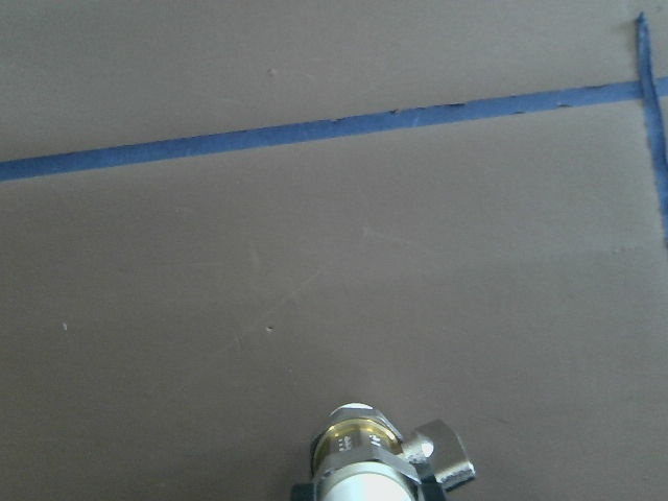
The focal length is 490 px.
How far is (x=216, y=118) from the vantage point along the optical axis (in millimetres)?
250

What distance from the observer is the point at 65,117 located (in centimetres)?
24.7

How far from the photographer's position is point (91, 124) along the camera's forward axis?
0.248 meters

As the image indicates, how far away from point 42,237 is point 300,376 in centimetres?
14.7

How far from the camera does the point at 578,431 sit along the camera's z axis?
24.7 cm

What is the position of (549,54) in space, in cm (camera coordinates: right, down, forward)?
(11.4, -10.5, 25.7)

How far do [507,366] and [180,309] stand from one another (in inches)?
6.64

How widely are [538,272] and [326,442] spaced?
0.136 metres

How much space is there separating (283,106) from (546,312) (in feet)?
0.565

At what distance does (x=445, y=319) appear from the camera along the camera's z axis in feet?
0.813

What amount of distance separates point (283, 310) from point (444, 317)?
0.082 m

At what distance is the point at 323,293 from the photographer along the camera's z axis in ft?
0.809

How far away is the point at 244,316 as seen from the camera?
0.245 metres

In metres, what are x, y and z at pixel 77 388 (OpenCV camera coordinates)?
(-0.127, 0.067, 0.240)

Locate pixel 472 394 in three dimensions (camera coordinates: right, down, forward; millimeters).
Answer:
(70, 71, 246)

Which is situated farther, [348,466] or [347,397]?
[347,397]

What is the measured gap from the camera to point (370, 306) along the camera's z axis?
0.811ft

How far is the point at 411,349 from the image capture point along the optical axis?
247mm

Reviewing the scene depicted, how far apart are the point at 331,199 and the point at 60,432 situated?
17.8cm

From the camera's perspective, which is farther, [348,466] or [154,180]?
[154,180]
